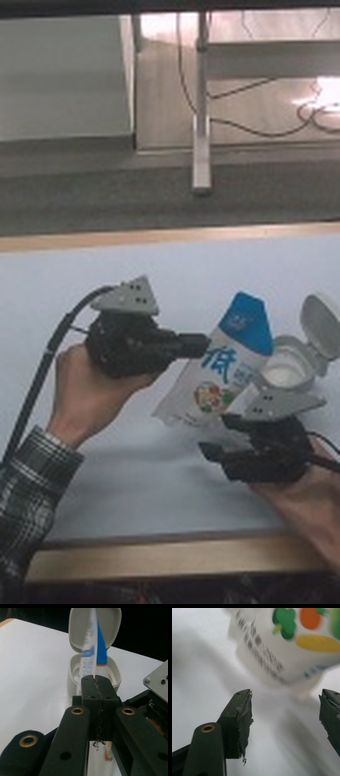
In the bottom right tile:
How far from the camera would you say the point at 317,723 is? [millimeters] About 123 millimeters
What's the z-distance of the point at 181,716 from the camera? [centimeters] About 15.6 centimeters
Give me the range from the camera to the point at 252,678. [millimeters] About 169 millimeters
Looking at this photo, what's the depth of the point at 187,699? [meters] About 0.168 meters
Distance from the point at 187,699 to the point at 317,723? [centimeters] About 13.2 centimeters
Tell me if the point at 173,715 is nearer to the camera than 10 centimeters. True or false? False
